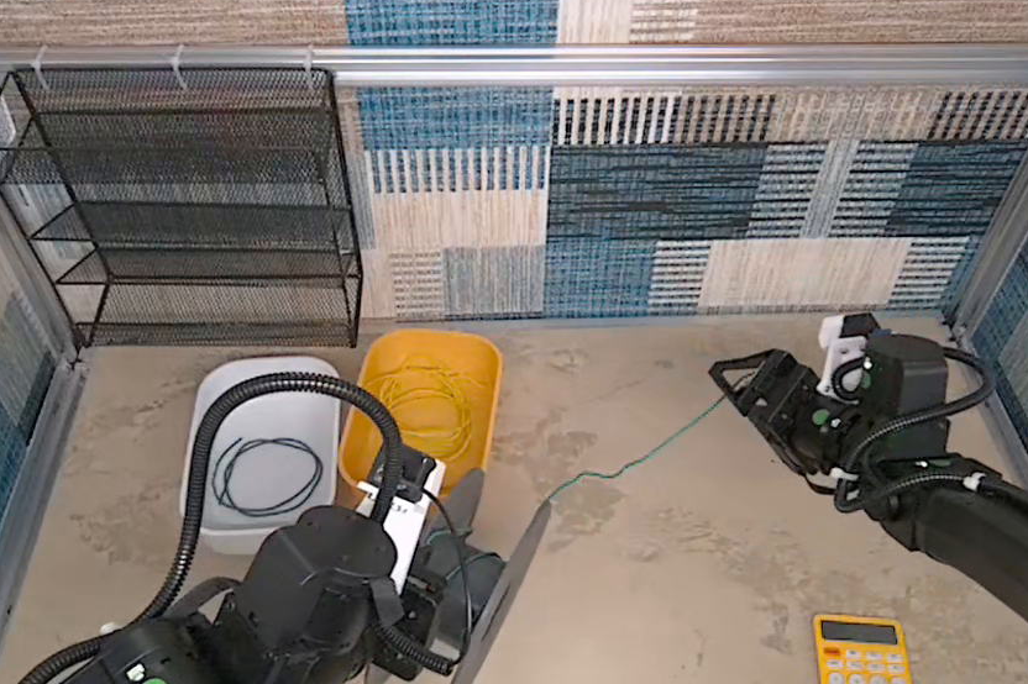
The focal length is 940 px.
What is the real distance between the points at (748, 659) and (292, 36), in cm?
78.5
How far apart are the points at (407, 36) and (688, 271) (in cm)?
48.3
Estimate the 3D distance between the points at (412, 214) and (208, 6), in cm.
32.8
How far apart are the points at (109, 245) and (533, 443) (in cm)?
57.6
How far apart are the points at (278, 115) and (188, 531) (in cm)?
64.4
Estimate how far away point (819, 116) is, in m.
1.07
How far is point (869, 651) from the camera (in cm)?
92.2
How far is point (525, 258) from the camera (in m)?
1.21
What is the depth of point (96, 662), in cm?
46.1
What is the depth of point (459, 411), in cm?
112.4
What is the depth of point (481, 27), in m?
0.97
